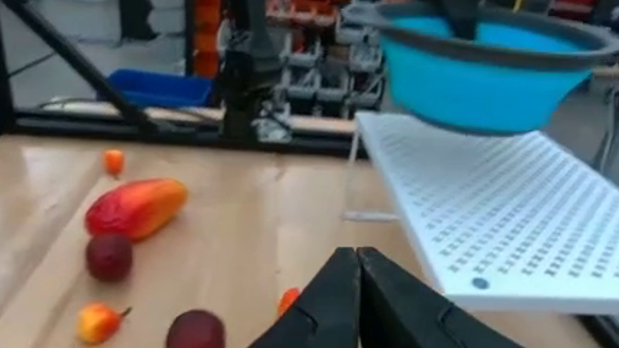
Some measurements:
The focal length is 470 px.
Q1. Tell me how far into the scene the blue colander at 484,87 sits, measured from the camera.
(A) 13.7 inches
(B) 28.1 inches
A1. A

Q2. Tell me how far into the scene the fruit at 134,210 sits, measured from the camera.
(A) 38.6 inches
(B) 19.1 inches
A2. B

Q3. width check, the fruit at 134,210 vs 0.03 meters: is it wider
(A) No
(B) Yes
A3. B

